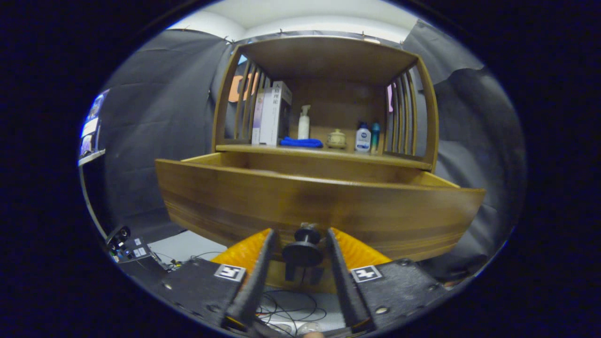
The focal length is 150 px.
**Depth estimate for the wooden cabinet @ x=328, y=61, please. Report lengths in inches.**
around 15.5 inches

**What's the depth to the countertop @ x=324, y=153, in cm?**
around 30.0 centimeters

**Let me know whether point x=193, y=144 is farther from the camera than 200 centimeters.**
no

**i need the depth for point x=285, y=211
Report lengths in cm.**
around 14.2 centimeters

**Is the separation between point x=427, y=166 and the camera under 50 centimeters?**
yes

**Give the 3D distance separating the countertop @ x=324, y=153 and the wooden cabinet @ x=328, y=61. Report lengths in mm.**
around 428 millimeters

